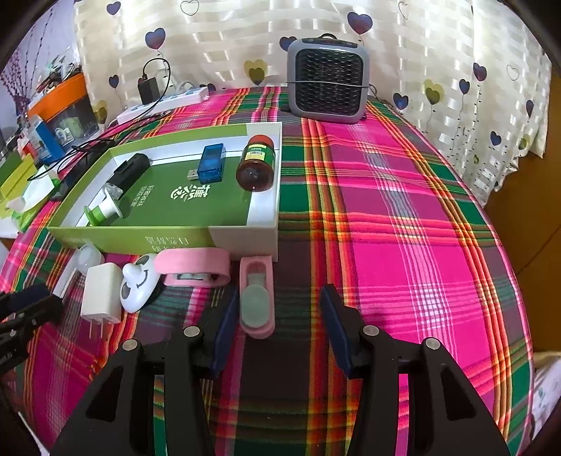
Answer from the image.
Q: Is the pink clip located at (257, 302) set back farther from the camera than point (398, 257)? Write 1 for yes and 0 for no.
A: 0
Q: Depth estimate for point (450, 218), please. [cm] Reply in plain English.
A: I'd estimate 16.2 cm.
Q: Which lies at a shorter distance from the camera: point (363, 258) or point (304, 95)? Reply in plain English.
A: It's point (363, 258).
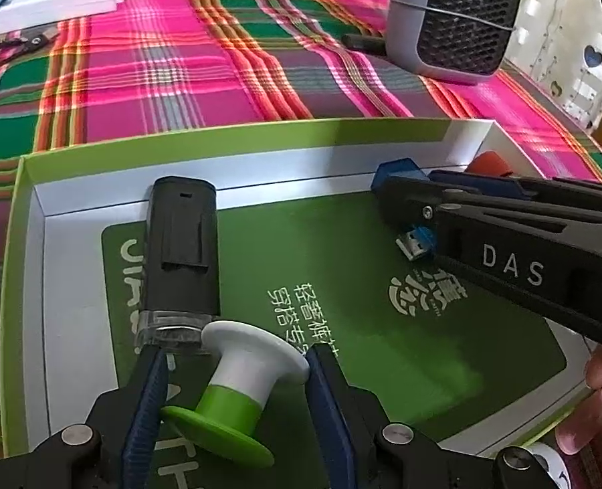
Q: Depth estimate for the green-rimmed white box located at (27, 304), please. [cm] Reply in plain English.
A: I'd estimate 10.9 cm.
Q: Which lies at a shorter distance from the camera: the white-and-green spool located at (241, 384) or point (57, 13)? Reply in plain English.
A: It's the white-and-green spool located at (241, 384).
